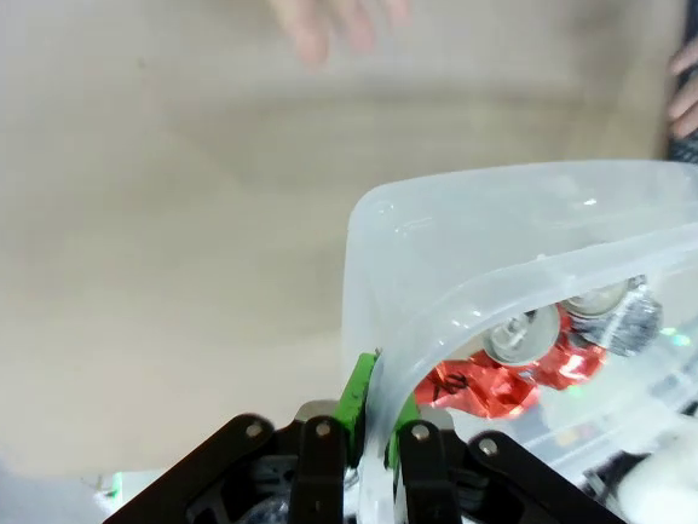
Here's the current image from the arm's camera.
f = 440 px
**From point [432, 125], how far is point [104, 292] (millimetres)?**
Roughly 313 mm

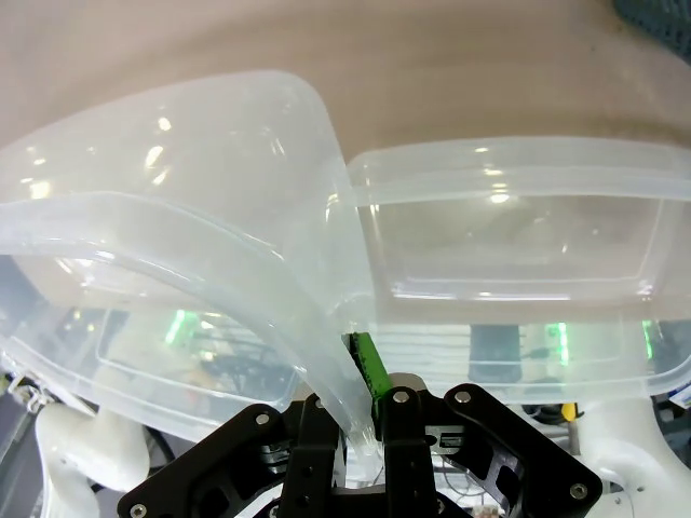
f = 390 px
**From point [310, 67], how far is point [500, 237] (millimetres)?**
Roughly 201 mm

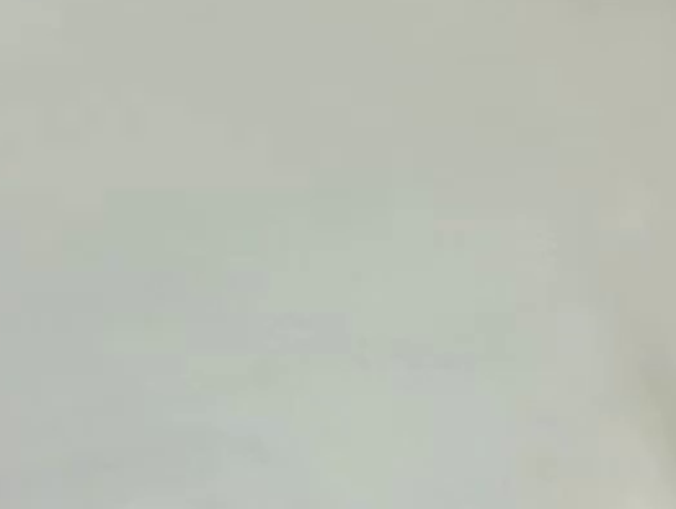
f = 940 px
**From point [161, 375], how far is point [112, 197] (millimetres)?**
Roughly 90 mm

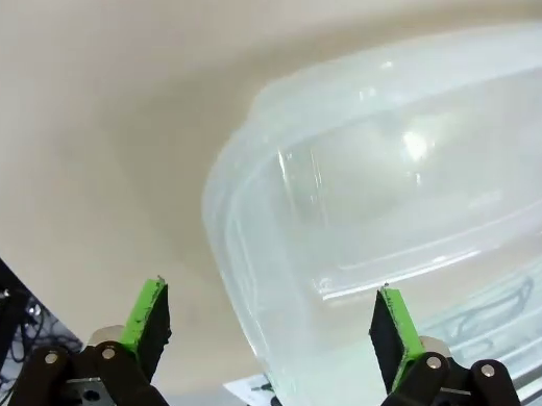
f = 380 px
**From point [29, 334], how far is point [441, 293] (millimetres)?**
Roughly 1492 mm

